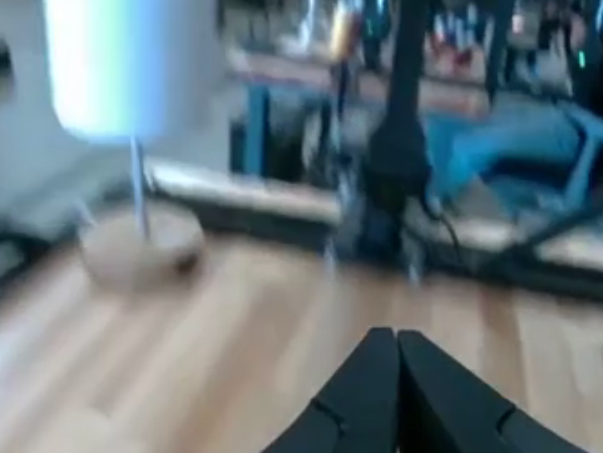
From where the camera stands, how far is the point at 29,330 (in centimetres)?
58.7

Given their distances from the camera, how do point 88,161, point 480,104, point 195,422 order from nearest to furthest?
point 195,422 < point 480,104 < point 88,161

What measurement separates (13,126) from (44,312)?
11.233 feet

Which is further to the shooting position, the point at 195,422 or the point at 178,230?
the point at 178,230

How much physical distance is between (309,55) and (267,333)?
1523 mm

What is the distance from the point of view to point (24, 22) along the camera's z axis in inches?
219.68

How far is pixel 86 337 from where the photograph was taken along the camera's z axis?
58.4 cm

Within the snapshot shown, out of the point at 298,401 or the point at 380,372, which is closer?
the point at 380,372

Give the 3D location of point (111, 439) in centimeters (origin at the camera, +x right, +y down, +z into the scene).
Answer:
(-15.1, 17.0, 46.9)

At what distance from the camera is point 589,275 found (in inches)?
29.26

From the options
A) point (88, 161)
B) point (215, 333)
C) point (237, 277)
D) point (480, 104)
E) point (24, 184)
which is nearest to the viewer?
point (215, 333)

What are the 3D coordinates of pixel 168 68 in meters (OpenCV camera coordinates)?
(-0.126, -0.149, 0.580)

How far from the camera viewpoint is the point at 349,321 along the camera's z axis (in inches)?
25.33

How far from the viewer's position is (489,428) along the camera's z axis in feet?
0.217

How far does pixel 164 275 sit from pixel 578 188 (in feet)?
6.588

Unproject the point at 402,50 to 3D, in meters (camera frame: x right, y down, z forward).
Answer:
(0.121, -0.207, 0.703)

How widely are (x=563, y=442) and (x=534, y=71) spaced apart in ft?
7.970

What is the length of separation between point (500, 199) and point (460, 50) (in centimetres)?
59.5

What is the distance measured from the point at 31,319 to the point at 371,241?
39.8cm

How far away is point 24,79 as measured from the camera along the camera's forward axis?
450.0 centimetres

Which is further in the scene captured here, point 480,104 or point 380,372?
point 480,104

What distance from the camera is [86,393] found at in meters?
0.514

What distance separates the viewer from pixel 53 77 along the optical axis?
2.002 feet
